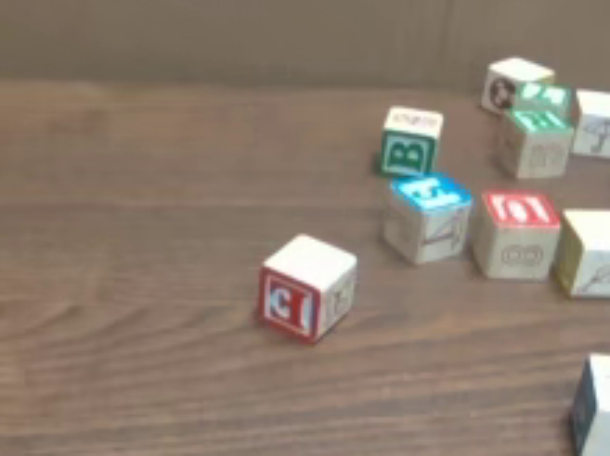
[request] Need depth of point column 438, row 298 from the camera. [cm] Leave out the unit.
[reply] 42.4
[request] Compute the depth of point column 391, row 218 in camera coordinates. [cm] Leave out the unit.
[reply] 45.8
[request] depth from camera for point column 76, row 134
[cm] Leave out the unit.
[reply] 53.7
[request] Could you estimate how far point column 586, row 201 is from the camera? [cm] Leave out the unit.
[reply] 51.6
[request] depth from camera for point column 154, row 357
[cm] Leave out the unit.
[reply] 36.9
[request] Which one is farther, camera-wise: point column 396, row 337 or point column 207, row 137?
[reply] point column 207, row 137
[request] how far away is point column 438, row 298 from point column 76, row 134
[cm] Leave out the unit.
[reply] 24.5
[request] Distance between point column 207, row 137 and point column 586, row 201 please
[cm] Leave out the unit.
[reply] 21.9
